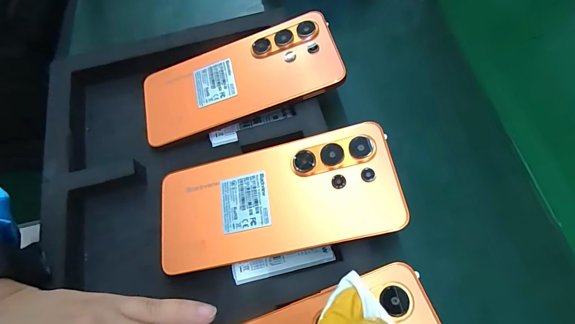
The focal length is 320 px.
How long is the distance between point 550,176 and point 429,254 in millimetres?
1103

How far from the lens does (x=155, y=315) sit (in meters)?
0.19

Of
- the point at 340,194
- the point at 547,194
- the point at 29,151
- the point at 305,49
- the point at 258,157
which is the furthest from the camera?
the point at 547,194

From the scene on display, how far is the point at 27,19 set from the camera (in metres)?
0.31

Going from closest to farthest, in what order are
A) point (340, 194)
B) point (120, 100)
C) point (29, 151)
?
point (340, 194)
point (120, 100)
point (29, 151)

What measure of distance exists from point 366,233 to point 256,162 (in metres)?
0.09

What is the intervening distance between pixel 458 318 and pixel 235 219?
0.17 meters

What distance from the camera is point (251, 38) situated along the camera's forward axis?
11.05 inches

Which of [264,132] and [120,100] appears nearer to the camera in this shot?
[264,132]

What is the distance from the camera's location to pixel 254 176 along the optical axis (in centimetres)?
23.4

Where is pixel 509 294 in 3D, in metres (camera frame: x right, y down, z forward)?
(0.154, 0.092, 0.226)

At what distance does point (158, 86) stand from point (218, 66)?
0.06 metres

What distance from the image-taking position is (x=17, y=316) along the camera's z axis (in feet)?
0.57

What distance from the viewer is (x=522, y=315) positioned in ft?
0.72

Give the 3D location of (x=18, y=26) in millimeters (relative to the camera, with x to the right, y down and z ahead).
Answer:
(-258, -130, 311)

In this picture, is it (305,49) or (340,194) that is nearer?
(340,194)

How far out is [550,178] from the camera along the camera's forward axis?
3.420ft

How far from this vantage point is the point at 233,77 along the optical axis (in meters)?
0.27

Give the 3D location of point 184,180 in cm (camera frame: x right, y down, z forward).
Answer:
(-8.0, 1.4, 24.9)

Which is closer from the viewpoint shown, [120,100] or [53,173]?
[53,173]

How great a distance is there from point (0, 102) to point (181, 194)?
0.33 metres

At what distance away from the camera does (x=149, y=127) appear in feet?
0.89

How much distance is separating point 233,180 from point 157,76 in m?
0.13
